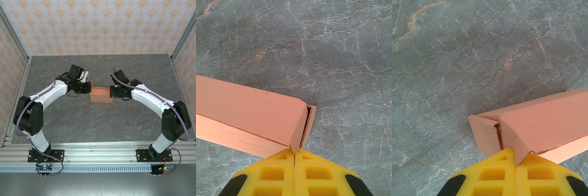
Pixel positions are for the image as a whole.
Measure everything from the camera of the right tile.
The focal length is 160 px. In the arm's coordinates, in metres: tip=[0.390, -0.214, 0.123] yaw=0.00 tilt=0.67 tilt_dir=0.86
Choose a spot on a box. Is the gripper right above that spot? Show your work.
Box: pixel (568, 118)
Going straight down, the gripper lands at: (494, 143)
Gap right in the picture ≈ 0.045 m
Gap up in the picture ≈ 0.021 m
Picture right, in the arm's axes = (cos(yaw), sin(yaw)) = (cos(0.00), sin(0.00)) = (1.000, 0.000)
Picture up, in the arm's axes = (-sin(yaw), cos(yaw)) = (0.000, 1.000)
Move = gap right × picture right + gap up × picture up = 0.045 × (1.000, 0.000) + 0.021 × (0.000, 1.000) = (0.045, 0.021) m
Goal = tip + move = (0.390, -0.214) + (0.045, 0.021) = (0.435, -0.193) m
Distance to move = √(0.045² + 0.021²) = 0.050 m
Lined up (within 0.02 m)? 0.050 ≥ 0.02, so no
